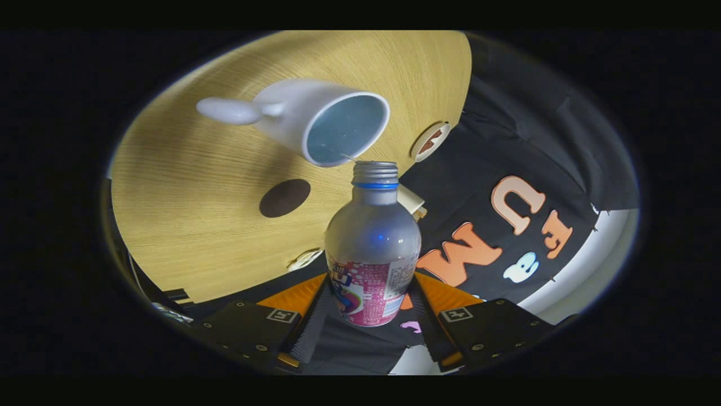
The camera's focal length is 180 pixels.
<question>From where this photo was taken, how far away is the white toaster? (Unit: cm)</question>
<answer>Not visible</answer>
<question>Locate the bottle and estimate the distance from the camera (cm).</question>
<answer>(373, 248), 10.0 centimeters</answer>
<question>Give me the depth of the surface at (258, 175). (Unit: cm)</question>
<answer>21.0 centimeters</answer>
